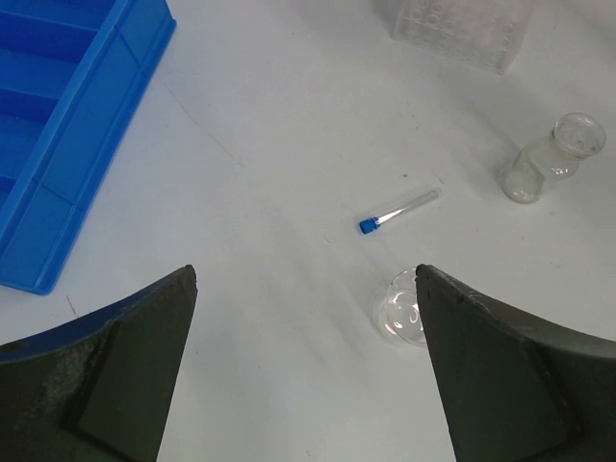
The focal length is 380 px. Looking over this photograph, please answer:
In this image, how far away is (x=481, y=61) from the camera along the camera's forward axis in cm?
42.0

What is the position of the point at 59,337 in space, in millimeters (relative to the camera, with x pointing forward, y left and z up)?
(82, 56, -23)

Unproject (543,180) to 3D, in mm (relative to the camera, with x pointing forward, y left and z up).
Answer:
(329, -205, 47)

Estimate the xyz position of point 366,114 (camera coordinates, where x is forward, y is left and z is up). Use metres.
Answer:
(0.401, -0.059, 0.128)

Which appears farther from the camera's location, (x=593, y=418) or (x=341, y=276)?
(x=341, y=276)

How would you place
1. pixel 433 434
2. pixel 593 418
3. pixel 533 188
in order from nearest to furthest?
pixel 593 418 → pixel 433 434 → pixel 533 188

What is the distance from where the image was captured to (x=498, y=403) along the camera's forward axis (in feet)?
0.28

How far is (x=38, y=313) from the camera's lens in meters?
0.34

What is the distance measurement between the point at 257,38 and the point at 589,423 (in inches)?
18.42

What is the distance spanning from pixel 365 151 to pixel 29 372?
14.07 inches

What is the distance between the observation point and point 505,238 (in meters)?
0.35

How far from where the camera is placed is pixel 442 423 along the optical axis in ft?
1.01

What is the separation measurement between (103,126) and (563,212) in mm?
455

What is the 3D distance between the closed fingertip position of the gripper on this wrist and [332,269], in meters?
0.20

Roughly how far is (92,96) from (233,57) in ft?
0.53

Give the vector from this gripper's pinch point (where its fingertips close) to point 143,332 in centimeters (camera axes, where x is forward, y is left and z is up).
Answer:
(-4.7, 4.4, -0.9)

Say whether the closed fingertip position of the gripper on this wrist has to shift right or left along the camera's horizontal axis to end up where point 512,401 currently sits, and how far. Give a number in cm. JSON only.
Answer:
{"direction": "right", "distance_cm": 4.5}

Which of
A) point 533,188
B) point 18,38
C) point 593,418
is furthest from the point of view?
point 18,38

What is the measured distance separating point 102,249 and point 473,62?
0.44 m

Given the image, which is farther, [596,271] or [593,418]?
[596,271]

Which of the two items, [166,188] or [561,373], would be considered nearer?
[561,373]

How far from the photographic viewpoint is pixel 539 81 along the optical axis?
41.1 centimetres

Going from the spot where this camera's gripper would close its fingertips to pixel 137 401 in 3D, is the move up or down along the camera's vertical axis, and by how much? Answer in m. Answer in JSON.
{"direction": "down", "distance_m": 0.027}

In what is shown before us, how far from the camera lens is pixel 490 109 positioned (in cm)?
40.1

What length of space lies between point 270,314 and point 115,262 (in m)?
0.16

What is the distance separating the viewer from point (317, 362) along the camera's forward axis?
323mm

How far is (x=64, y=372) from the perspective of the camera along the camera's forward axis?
70 millimetres
